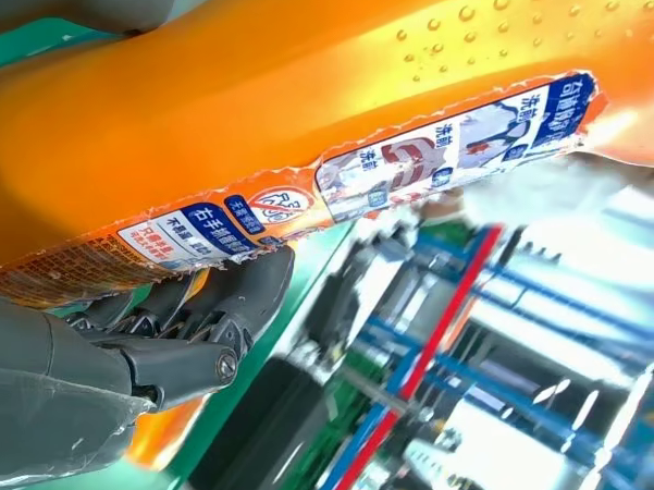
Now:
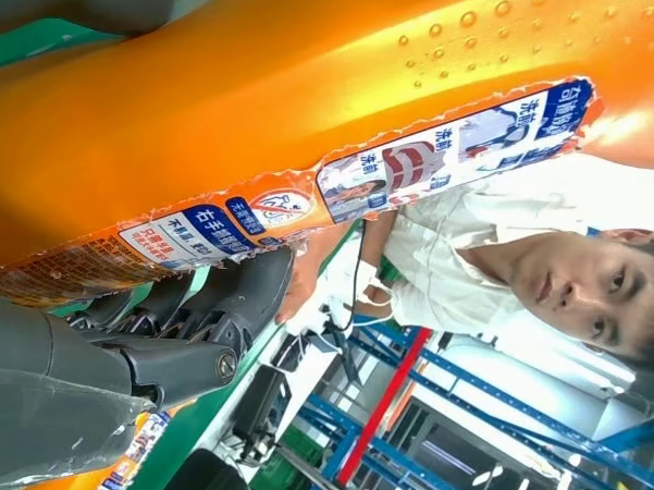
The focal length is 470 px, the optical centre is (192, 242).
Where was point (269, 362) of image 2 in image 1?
[336, 271]
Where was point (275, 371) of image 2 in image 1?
[343, 280]
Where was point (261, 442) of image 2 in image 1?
[335, 347]
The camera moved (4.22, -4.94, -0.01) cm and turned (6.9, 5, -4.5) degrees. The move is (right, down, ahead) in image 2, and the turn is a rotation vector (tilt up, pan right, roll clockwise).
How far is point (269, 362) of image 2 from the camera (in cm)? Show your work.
In image 1: (336, 271)
Lens distortion: small
Corrected for the turn = (336, 271) rotated by (-6.9, -5, 4.5) degrees = (289, 337)
Disparity in y = 337 − 362 = -25 px
Pixels from centre = 337 − 242 = 95 px
Depth = (focal length × move down − pixels from centre × move ahead) / disparity = (470 × (-4.94) − 95 × (-0.01)) / (-25) = (-2321.8 − (-0.95)) / (-25) = -2320.85 / (-25) = 92.8 cm
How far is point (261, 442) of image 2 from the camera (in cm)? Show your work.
In image 1: (335, 347)
Lens distortion: small
Corrected for the turn = (335, 347) rotated by (-6.9, -5, 4.5) degrees = (285, 415)
Disparity in y = 415 − 442 = -27 px
Pixels from centre = 415 − 242 = 173 px
Depth = (focal length × move down − pixels from centre × move ahead) / disparity = (470 × (-4.94) − 173 × (-0.01)) / (-27) = (-2321.8 − (-1.73)) / (-27) = -2320.07 / (-27) = 85.9 cm
